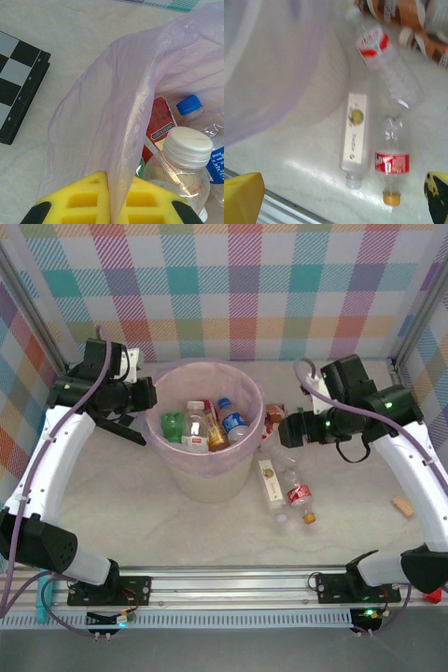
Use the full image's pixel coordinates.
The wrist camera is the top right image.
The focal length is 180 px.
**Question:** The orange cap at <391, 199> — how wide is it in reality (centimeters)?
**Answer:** 2.9 centimeters

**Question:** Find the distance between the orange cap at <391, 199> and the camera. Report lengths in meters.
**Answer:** 0.319 meters

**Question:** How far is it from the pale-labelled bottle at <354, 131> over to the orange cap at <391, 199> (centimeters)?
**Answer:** 13.6 centimeters

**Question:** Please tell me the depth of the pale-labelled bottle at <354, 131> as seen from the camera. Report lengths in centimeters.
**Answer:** 32.8 centimeters

